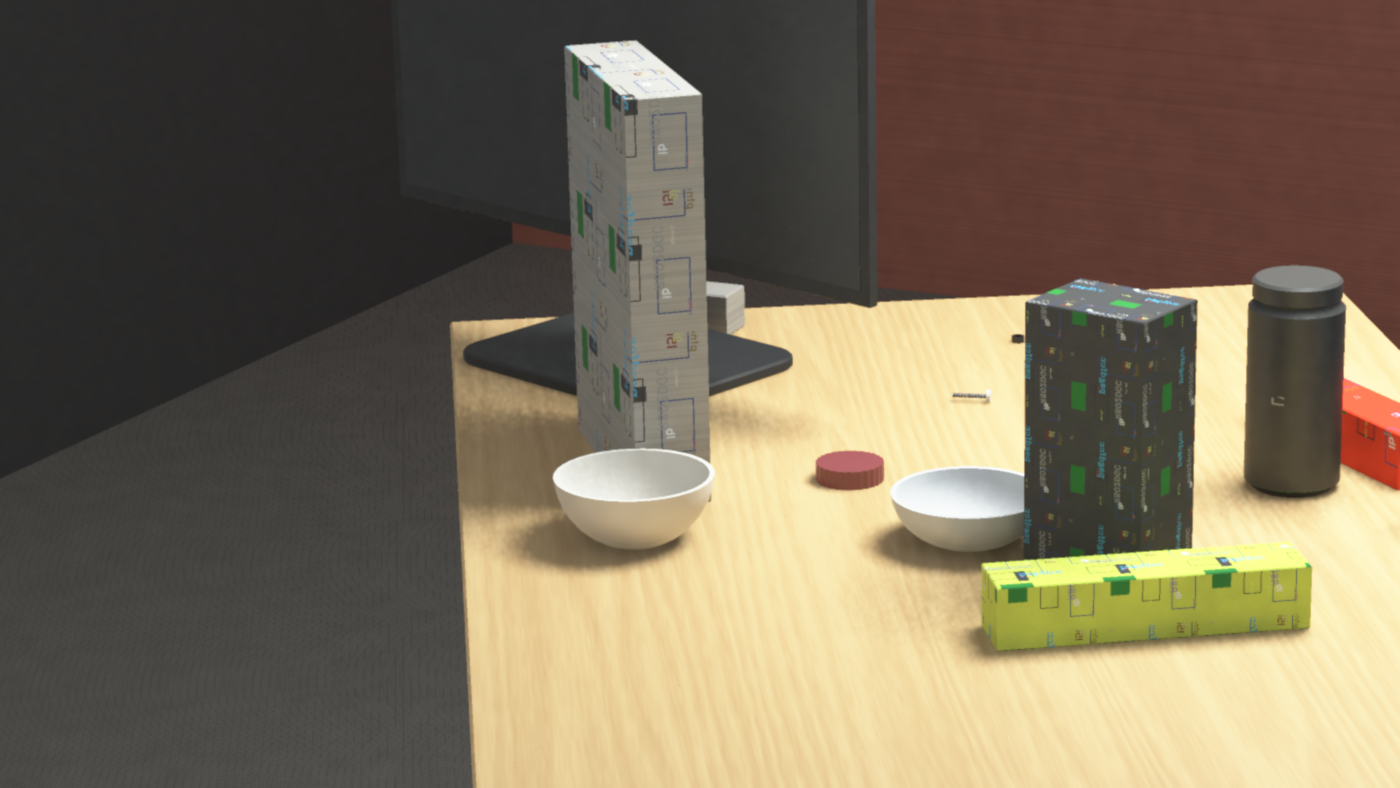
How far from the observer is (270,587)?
15.825ft

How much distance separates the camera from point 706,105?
8.101 ft

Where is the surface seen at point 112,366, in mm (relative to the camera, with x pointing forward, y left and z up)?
(5528, 961, 45)

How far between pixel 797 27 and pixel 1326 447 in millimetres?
474

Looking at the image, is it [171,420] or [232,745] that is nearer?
[232,745]

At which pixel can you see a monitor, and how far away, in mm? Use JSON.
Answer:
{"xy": [756, 142], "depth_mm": 2442}

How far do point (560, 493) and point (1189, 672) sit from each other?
44.4cm

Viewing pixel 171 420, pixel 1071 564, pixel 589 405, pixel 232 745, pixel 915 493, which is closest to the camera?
pixel 1071 564

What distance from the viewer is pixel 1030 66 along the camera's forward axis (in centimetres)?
596.7

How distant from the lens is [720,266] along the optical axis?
2.499 metres

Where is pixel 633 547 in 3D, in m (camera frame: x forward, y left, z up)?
(2.201, 0.043, -0.100)

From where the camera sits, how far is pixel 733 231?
2.480m

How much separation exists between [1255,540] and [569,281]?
13.723ft

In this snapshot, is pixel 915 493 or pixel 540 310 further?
pixel 540 310

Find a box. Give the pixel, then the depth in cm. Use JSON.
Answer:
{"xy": [1108, 421], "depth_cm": 209.0}

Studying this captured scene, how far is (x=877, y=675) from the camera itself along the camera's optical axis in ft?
6.542

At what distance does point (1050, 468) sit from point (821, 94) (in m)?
0.389

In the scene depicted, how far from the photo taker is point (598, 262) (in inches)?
91.46

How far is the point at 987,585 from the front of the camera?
80.30 inches
